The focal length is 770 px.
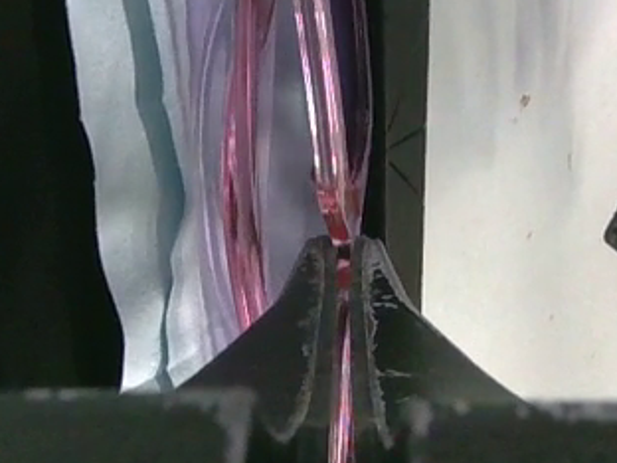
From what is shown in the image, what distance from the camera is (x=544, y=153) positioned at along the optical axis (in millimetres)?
238

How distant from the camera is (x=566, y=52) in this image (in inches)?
9.02

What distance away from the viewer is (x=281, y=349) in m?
0.093

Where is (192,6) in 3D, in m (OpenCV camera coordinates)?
(-0.019, -0.038, 0.127)

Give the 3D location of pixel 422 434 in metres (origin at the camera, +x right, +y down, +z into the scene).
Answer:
(0.005, 0.009, 0.036)

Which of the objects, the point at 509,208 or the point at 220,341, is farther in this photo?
the point at 509,208

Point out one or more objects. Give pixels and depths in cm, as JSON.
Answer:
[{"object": "open black oblong case", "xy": [10, 101], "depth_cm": 12.7}, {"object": "pale blue cloth", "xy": [129, 181], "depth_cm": 13.6}]

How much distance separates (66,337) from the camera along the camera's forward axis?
0.146 m

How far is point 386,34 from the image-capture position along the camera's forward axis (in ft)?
0.447

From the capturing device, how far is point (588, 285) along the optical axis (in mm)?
282

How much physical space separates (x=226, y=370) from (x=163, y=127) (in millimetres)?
61

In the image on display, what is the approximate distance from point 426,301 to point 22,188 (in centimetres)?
12.4

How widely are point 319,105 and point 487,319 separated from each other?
0.446 feet

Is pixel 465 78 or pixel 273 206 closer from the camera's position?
pixel 273 206

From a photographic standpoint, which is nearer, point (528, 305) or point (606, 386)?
point (528, 305)

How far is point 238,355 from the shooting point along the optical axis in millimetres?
92

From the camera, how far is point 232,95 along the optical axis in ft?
0.435

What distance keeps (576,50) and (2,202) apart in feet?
0.577
